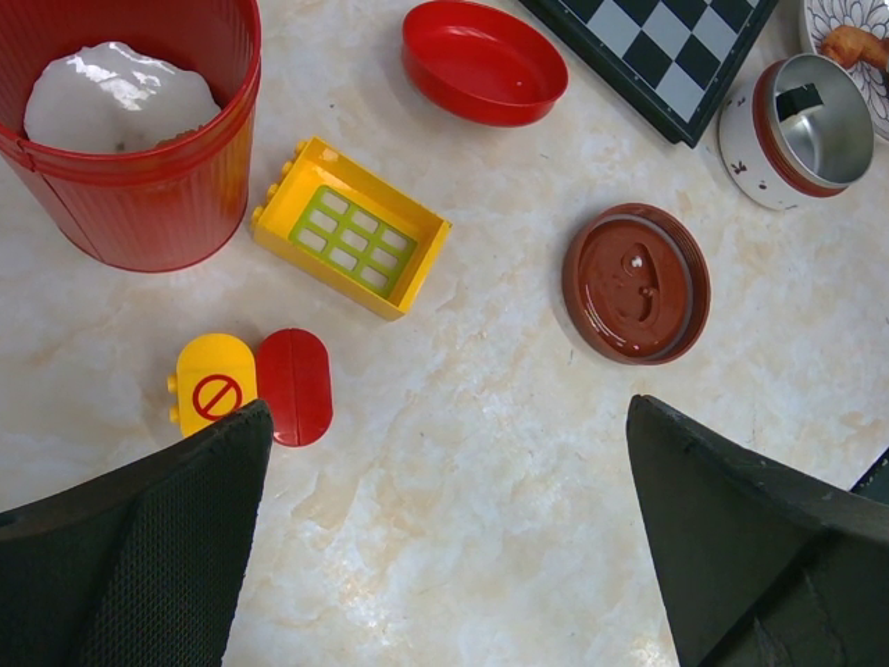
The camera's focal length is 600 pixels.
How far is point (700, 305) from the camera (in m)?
0.442
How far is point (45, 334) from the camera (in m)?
0.309
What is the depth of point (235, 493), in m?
0.121
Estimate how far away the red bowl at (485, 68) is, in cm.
38.8
